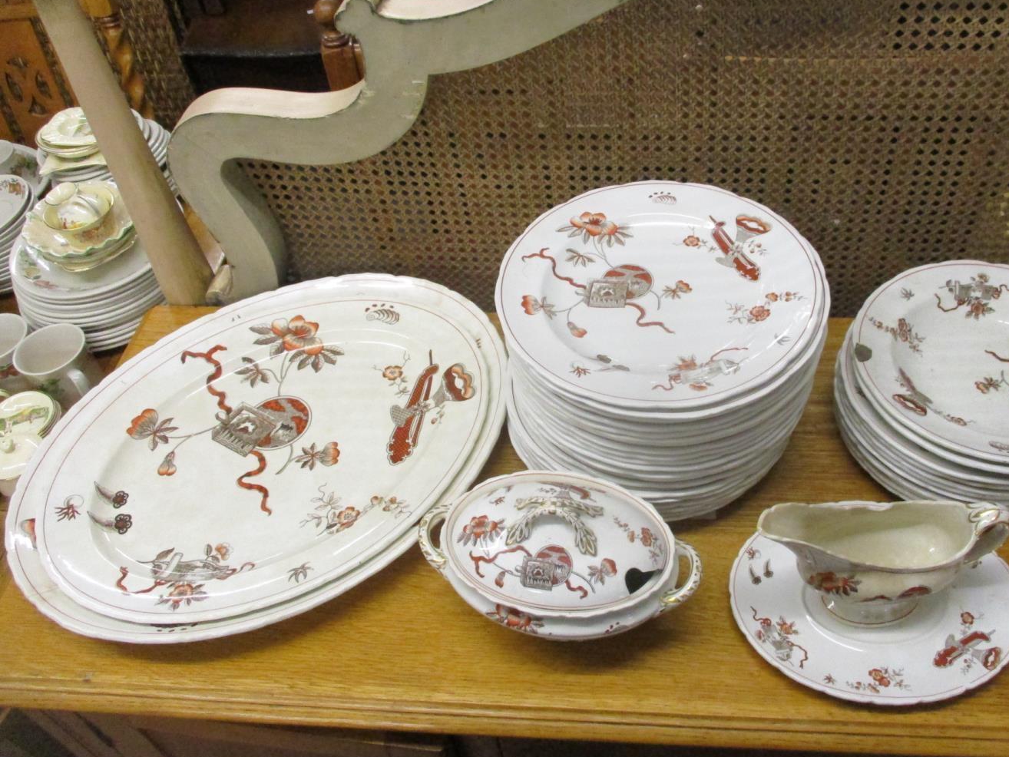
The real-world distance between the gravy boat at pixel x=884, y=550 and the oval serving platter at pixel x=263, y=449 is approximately 0.509 m.
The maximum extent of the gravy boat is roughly 0.170 m.
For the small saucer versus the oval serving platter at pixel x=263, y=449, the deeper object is the oval serving platter.
